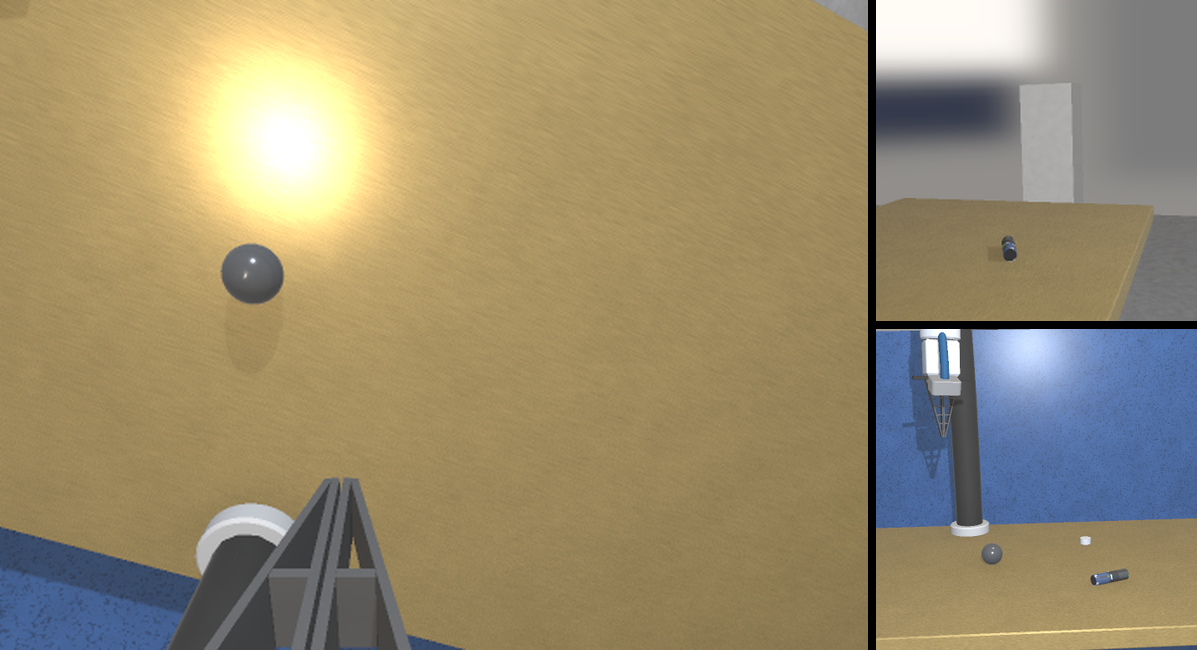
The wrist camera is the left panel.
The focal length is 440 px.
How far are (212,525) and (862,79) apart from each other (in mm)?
558

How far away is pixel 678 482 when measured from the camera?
0.392m

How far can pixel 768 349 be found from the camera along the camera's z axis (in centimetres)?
36.6

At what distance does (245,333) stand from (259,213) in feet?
0.284

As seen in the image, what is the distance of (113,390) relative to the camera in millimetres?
311

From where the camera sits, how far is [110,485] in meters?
0.331

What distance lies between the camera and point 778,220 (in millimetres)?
338

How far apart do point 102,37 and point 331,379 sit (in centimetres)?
25.6

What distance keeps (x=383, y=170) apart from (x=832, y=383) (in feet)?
1.280

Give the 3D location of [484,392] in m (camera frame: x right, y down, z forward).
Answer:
(0.036, 0.054, 0.348)

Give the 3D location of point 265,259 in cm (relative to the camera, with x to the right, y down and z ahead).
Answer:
(-10.9, -4.1, 27.0)

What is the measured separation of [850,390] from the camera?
0.385 metres

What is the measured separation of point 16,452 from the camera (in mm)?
314

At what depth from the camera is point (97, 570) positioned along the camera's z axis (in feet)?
1.411

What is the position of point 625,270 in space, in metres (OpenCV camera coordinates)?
(0.135, -0.037, 0.335)

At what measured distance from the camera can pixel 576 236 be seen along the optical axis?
12.74 inches
